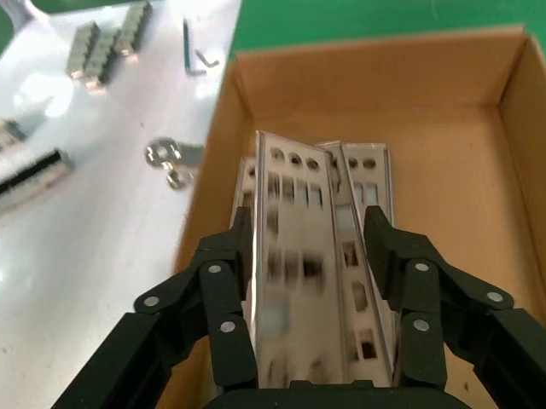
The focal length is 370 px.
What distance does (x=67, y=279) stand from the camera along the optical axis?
382 millimetres

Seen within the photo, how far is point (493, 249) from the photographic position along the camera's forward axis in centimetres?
19.8

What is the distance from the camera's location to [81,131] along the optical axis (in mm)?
494

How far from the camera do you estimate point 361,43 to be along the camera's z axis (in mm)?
231

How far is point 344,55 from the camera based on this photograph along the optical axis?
0.24m

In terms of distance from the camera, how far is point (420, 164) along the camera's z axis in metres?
0.23

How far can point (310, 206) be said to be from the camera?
7.84 inches

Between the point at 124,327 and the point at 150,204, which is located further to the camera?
the point at 150,204

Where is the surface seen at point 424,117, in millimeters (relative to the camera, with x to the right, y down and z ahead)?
(104, -60, 251)

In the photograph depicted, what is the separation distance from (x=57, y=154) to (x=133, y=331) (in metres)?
0.43

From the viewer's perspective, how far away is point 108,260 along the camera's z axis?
0.38m

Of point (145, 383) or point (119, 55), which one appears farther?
point (119, 55)

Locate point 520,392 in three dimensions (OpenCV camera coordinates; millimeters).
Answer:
(59, 45, 86)

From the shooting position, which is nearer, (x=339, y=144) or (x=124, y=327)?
(x=124, y=327)

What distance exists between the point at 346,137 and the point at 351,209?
0.220 feet

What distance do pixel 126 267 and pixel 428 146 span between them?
29.9cm

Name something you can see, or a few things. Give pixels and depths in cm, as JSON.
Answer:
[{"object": "cardboard box", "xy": [467, 170], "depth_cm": 22.4}]

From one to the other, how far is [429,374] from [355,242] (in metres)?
0.13
